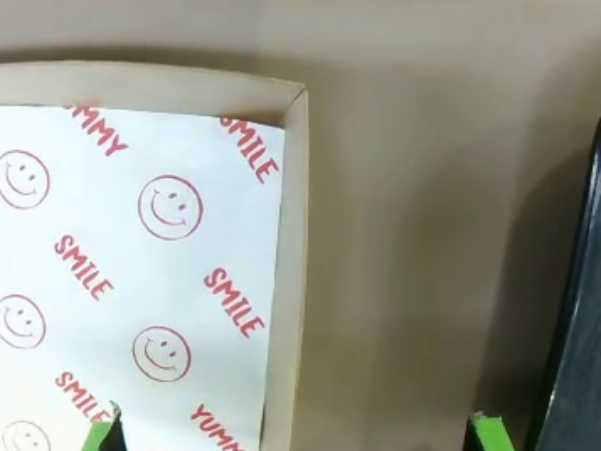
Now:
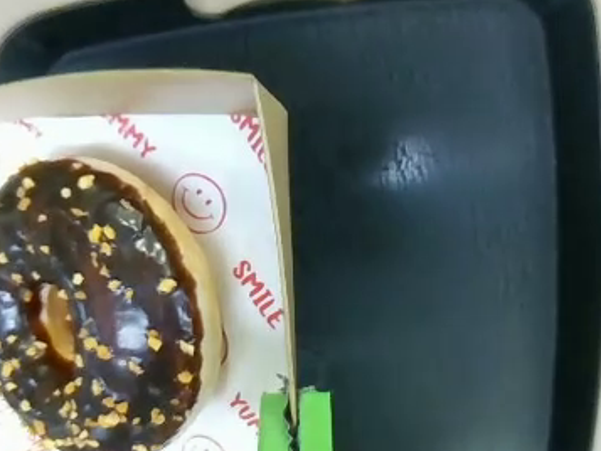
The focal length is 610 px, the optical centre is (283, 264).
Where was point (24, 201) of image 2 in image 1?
moved
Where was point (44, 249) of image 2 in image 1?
moved
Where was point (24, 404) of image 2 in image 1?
moved
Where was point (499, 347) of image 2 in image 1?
out of view
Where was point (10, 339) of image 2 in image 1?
moved
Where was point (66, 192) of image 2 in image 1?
moved
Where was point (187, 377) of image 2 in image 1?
moved
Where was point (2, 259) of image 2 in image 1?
moved
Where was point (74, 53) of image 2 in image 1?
out of view
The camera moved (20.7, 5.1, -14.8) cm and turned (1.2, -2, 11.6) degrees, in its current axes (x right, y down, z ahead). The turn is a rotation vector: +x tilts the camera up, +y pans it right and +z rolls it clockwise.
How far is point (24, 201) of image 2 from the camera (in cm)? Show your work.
Same point in image 1: it moved, so can't triangulate
Depth ≈ 15.3 cm
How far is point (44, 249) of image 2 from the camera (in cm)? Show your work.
Same point in image 1: it moved, so can't triangulate
Depth ≈ 15.2 cm
